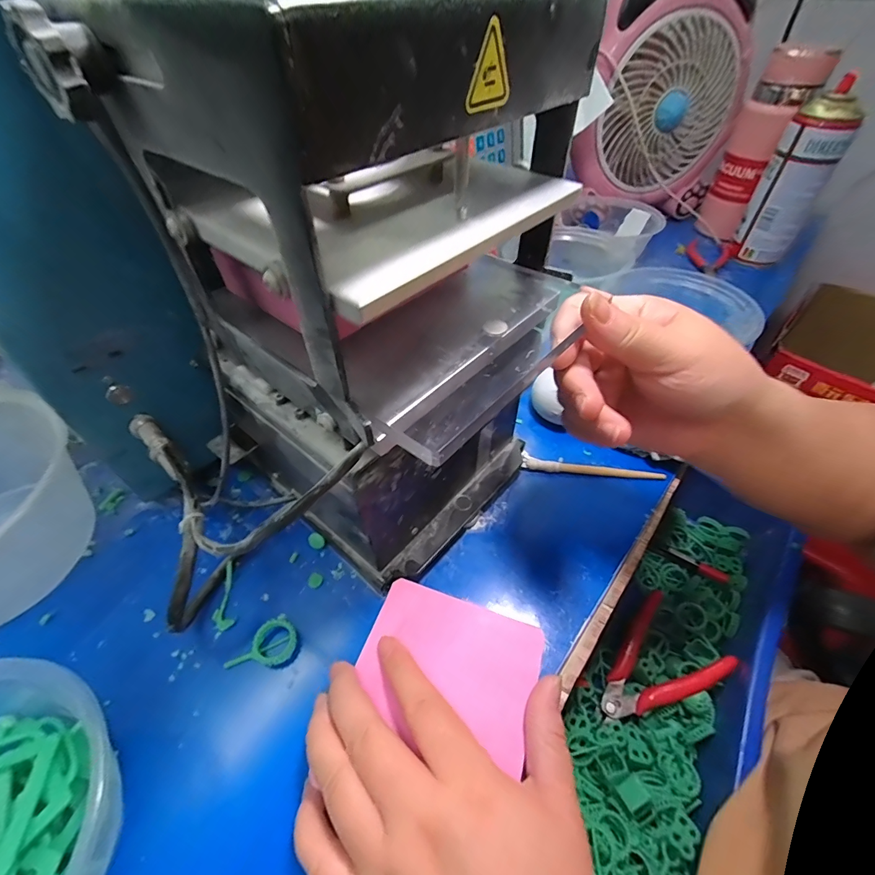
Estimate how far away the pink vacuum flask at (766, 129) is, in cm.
54.1
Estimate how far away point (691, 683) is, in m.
0.33
